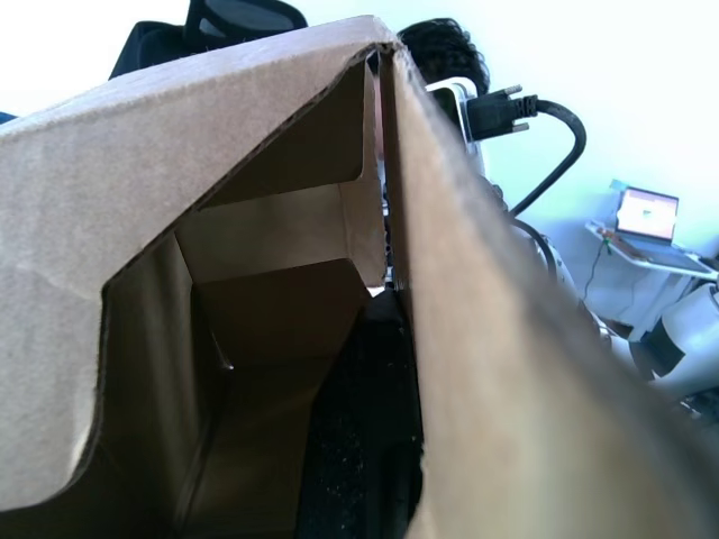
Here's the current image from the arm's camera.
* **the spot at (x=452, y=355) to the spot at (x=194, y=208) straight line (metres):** 0.04
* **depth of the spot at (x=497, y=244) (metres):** 0.05
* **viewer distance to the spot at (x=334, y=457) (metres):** 0.06
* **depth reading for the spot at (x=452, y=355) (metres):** 0.06
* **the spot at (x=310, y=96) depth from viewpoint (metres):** 0.05
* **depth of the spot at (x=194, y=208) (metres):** 0.05
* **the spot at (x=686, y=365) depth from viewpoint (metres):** 0.32
